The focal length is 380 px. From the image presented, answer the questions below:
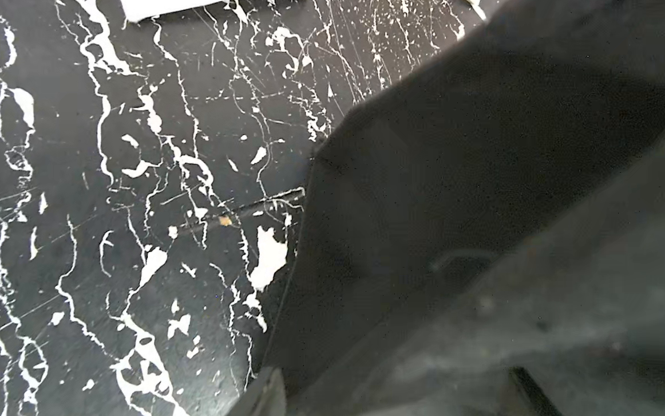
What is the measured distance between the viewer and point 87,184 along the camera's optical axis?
284 millimetres

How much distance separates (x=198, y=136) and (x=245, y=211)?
63 millimetres

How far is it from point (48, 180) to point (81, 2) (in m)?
0.126

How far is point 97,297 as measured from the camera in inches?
10.85

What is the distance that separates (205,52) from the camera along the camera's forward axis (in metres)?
0.316

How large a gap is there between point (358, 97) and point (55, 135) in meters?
0.216

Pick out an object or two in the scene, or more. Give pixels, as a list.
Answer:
- black bag [572, 145]

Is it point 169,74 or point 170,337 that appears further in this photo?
point 169,74

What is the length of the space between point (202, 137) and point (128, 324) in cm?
12.5

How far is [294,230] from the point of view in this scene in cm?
30.7

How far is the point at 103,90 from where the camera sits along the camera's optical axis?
0.970ft

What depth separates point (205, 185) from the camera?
11.79 inches

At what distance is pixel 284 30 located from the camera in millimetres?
334

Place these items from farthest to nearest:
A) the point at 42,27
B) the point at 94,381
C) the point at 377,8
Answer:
the point at 377,8, the point at 42,27, the point at 94,381

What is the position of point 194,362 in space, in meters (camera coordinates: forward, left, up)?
(0.280, 0.086, -0.093)

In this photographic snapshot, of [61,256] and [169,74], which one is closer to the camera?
[61,256]

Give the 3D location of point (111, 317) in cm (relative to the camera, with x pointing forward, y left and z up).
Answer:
(27.5, 13.4, -6.2)

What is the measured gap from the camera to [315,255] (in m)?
0.299
